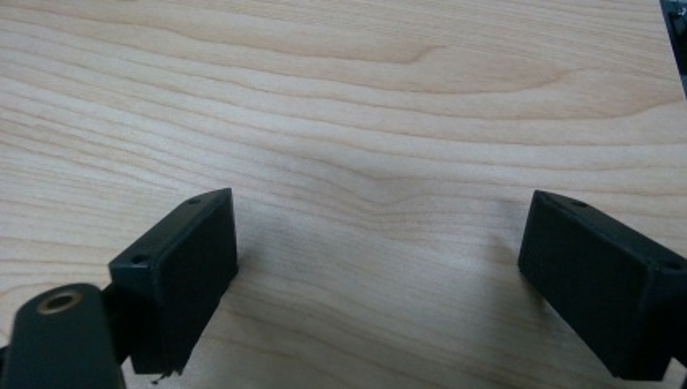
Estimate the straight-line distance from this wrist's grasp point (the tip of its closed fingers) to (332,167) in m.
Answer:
0.02

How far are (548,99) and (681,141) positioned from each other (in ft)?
0.15

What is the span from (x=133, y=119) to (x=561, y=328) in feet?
0.50

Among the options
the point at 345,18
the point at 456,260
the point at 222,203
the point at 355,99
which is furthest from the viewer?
the point at 345,18

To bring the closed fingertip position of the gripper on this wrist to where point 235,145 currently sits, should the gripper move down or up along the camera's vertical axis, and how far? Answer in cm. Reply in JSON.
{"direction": "up", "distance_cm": 2.3}

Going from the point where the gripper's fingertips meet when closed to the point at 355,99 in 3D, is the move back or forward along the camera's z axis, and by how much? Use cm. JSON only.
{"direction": "forward", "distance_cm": 1.8}

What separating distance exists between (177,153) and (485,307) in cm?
10.8

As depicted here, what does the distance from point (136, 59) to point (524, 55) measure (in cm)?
15.6

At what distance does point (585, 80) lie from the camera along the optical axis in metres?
0.14

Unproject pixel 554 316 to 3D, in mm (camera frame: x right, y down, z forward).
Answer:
(58, 34, 96)

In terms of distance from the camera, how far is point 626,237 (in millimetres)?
66

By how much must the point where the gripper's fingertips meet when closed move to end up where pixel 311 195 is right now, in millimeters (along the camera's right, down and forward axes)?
(-19, -6, 1)

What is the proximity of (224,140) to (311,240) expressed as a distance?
49 millimetres

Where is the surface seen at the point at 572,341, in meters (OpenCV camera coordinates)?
(0.061, 0.039, 0.093)

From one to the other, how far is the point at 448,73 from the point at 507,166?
1.74 inches

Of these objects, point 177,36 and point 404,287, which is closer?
point 404,287

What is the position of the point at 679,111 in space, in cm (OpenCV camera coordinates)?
(12.3, -3.0, 12.8)

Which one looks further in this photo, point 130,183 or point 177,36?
point 177,36

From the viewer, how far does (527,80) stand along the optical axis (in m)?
0.14

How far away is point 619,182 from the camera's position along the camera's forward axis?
115mm

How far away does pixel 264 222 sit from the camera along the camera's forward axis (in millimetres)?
109

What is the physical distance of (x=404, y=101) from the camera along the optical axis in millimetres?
130

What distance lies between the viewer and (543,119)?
0.13 metres

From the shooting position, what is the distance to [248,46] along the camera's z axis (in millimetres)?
144

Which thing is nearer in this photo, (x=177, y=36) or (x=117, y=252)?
(x=117, y=252)

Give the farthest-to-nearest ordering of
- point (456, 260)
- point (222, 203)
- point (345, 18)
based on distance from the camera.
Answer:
point (345, 18)
point (456, 260)
point (222, 203)

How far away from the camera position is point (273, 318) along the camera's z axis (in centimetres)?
9.5
